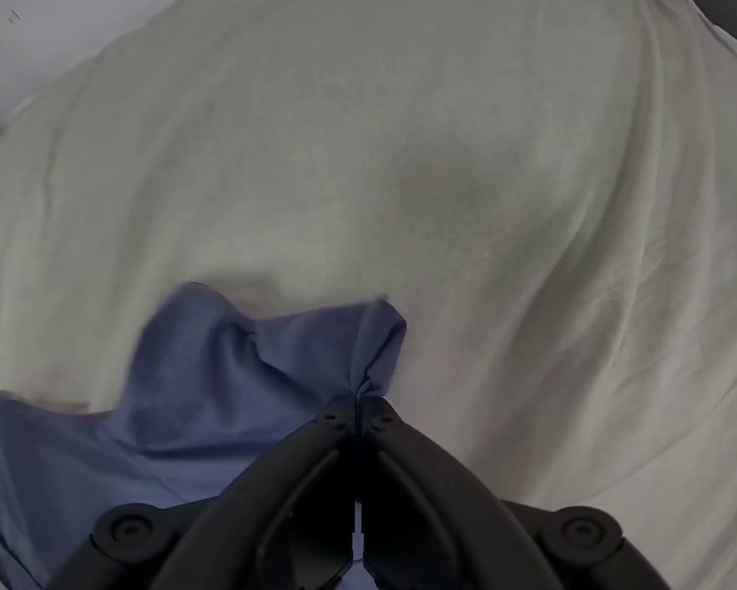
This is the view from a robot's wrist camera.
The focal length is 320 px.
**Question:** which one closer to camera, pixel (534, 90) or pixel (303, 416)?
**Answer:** pixel (303, 416)

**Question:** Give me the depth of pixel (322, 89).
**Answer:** 21.3 cm

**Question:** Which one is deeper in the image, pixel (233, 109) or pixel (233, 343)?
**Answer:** pixel (233, 109)

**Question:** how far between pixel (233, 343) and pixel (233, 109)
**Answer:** 19.6 cm

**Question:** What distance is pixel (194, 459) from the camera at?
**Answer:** 14.6 cm

